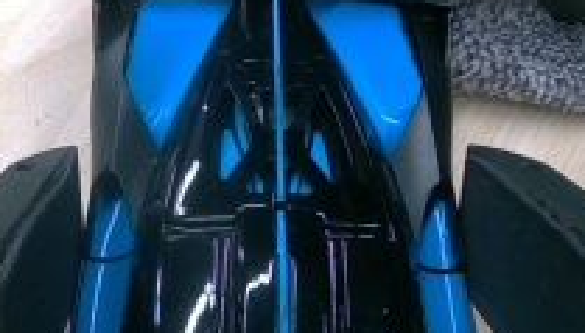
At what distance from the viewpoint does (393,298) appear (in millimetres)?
84

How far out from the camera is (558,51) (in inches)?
5.56

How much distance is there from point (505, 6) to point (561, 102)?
1.14 inches

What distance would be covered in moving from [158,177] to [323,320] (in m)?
0.030

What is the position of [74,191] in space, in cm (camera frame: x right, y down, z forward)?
(-3.1, 0.4, 8.4)

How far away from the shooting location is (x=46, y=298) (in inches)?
2.92

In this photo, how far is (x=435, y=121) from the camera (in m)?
0.097

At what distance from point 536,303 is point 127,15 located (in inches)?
2.86

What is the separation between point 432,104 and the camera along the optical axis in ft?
0.322

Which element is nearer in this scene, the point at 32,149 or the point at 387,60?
the point at 387,60

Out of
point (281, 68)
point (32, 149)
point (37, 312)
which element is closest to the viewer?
point (37, 312)

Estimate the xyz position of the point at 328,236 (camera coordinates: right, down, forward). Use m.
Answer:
(0.005, 0.009, 0.084)

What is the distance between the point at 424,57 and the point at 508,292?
3.9cm

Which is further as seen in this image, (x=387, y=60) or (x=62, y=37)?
(x=62, y=37)

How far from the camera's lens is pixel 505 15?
0.133 m

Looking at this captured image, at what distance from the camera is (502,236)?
0.084 metres

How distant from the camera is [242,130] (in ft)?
0.294

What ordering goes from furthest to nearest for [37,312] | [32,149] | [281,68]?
[32,149] > [281,68] > [37,312]

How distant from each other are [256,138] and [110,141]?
0.022 metres

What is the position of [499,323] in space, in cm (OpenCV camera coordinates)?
(2.7, 2.1, 8.6)

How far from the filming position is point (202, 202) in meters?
0.084

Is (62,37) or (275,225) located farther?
(62,37)
